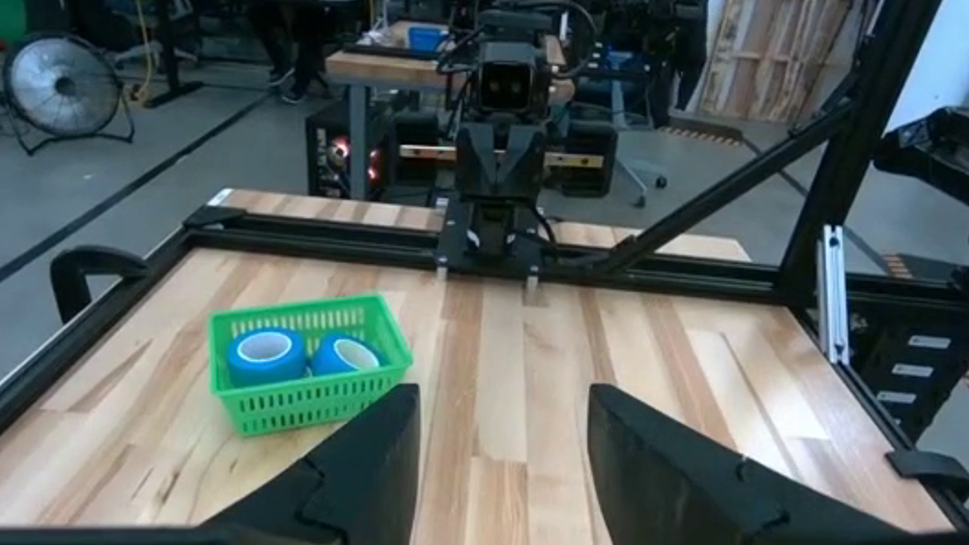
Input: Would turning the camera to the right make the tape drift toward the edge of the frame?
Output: yes
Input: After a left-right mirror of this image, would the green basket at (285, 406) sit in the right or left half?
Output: right
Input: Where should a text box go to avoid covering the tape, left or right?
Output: right
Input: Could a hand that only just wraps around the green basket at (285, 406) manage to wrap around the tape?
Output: yes
